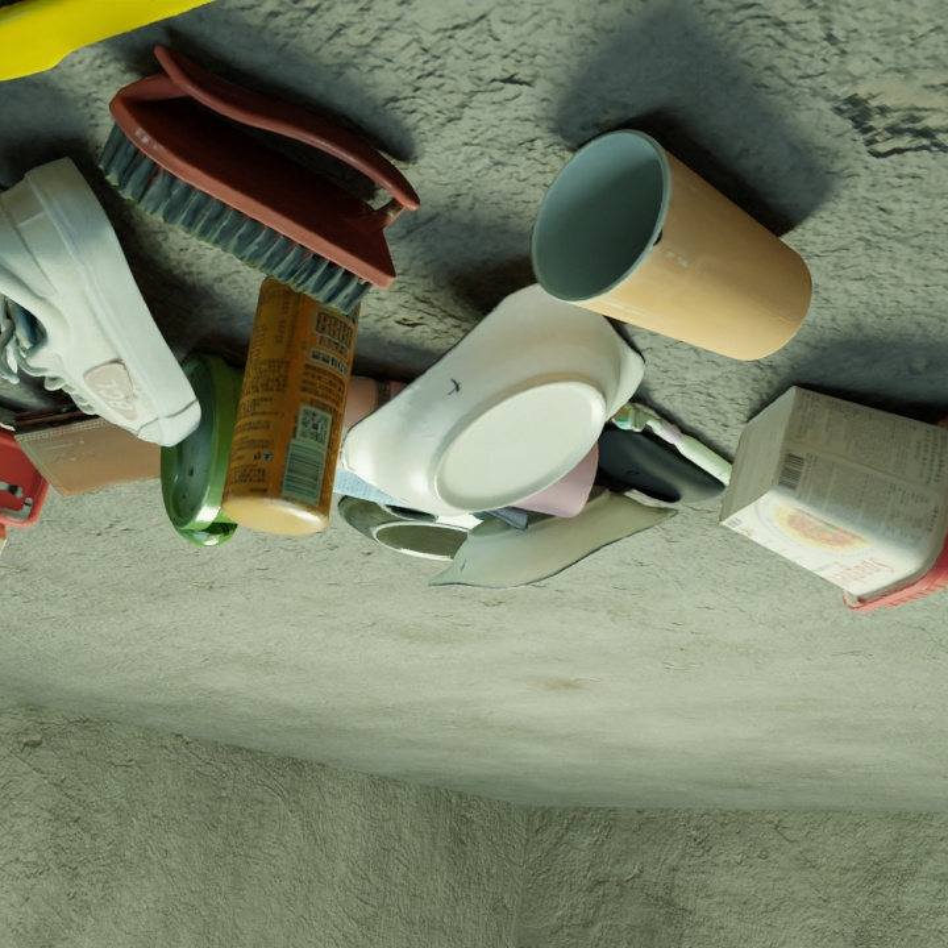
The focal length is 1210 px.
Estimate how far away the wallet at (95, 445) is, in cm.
90.8
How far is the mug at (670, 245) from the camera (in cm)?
55.5
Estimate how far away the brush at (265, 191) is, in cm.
54.5
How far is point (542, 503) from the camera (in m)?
0.763
